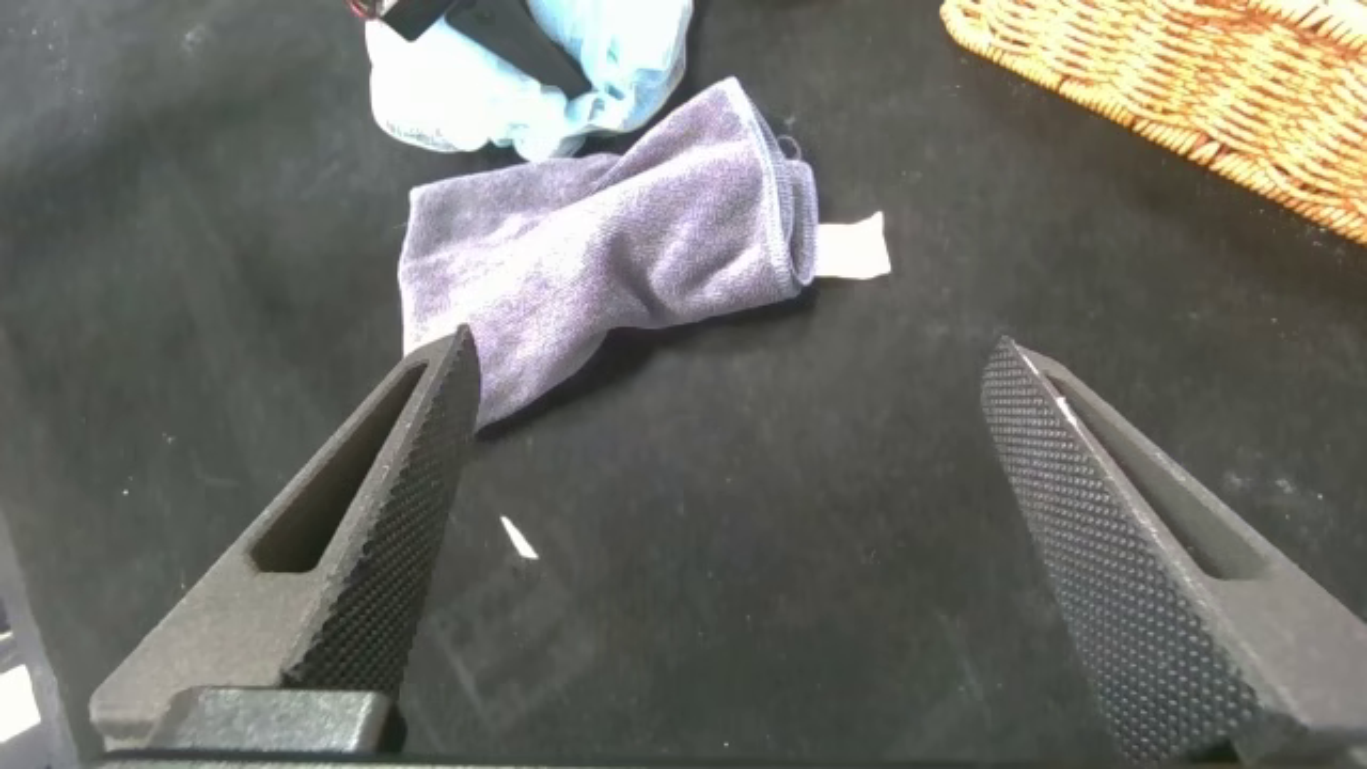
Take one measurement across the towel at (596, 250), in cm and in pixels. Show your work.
True size ≈ 17.4 cm
Edge pixels: (404, 325), (811, 168)
Size in the image = sqrt((811 - 404)^2 + (325 - 168)^2) = 436 px
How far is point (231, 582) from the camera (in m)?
0.075
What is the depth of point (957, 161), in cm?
27.3
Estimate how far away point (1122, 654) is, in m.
0.082
